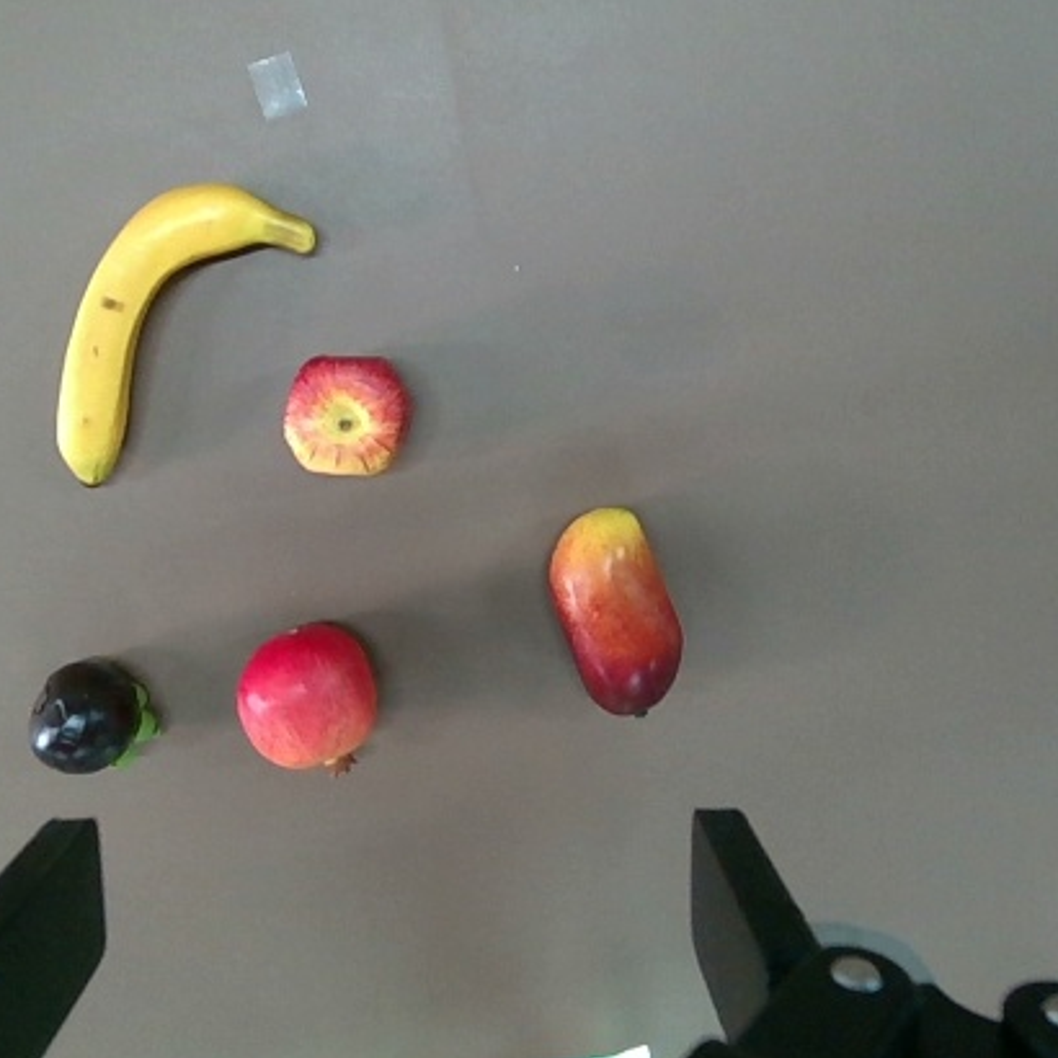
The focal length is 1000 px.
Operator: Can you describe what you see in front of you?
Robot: Several pieces of fruit or fruit-like models are spread out on a plain grey-brown surface, with dark gripper fingers at the bottom edge.
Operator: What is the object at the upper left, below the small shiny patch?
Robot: A yellow banana.
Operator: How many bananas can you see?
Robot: Just one.
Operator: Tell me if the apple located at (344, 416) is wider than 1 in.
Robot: yes
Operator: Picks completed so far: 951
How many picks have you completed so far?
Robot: I have completed 951 picks so far.
